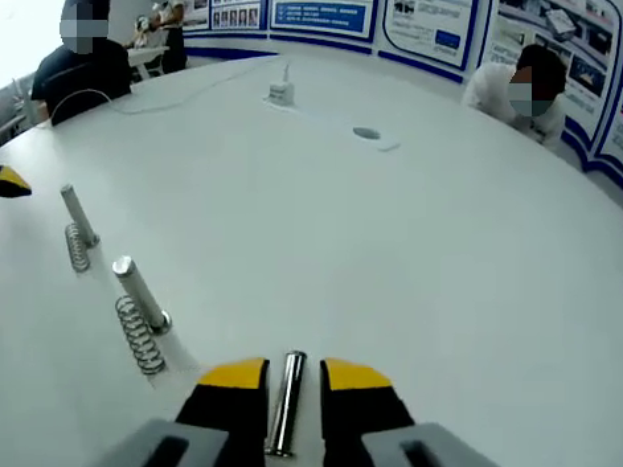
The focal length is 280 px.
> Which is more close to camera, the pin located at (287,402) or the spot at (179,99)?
The pin located at (287,402).
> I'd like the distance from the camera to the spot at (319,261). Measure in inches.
About 7.8 in.
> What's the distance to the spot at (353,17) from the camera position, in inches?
About 68.8 in.
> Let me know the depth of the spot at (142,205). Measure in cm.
About 22.3 cm.
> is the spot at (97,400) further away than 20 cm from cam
No.
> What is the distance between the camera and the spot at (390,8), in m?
About 1.520 m.
